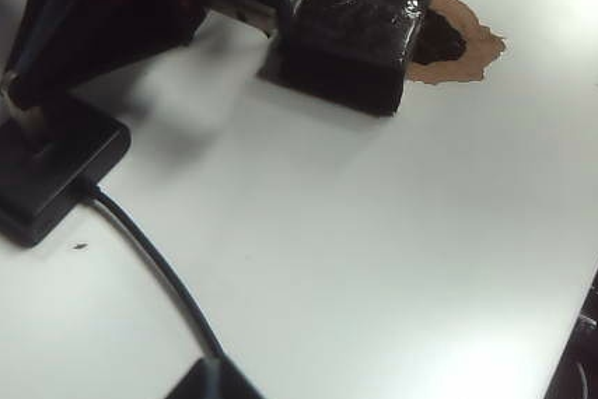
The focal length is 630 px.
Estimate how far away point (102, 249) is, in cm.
30.2
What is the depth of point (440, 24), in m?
0.39
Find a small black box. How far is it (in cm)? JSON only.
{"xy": [348, 44], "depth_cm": 32.9}
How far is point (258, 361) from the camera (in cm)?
27.4
